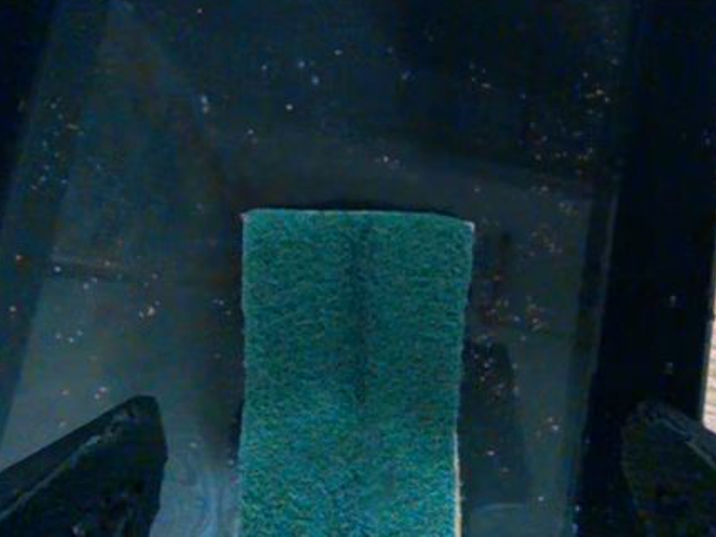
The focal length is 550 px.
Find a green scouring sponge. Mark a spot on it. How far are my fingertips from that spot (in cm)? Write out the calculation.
Where the fingertips would meet: pixel (389, 429), depth ≈ 9.5 cm
Green scouring sponge: pixel (355, 337), depth ≈ 13.6 cm
Forward = object depth - fingertip depth = 13.6 - 9.5 = 4.1 cm
Right of the fingertips ≈ -0.9 cm
Down from the fingertips ≈ -0.9 cm
Total distance = sqrt(forward^2 + right^2 + down^2) = sqrt(4.1^2 + (-0.9)^2 + (-0.9)^2) = 4.3 cm
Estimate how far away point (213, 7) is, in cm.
15.8
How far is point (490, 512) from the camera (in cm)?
14.5
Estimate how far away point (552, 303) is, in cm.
15.2
